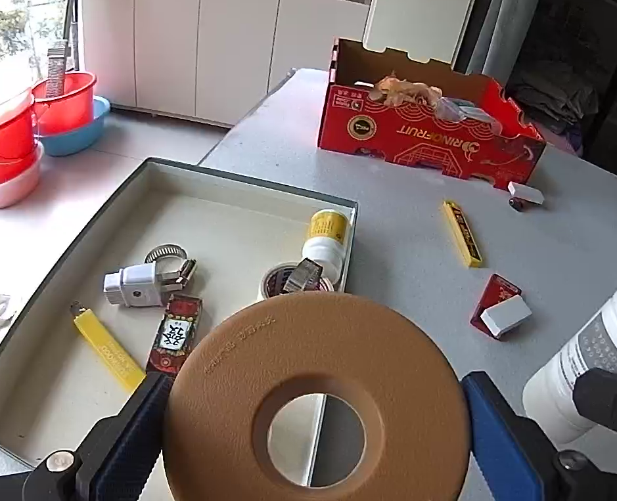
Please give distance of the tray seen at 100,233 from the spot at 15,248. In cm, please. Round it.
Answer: about 97cm
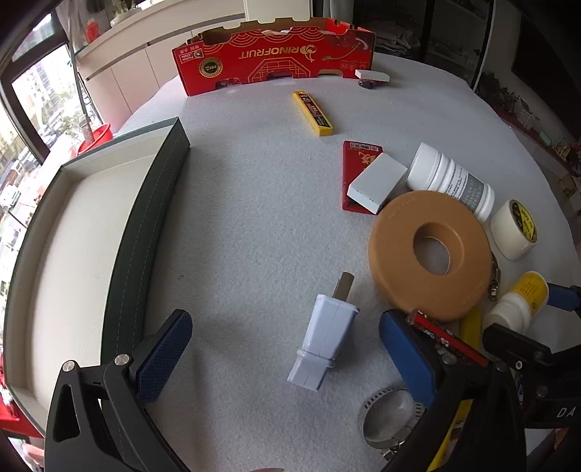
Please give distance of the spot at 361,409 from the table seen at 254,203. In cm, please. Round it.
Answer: about 14cm
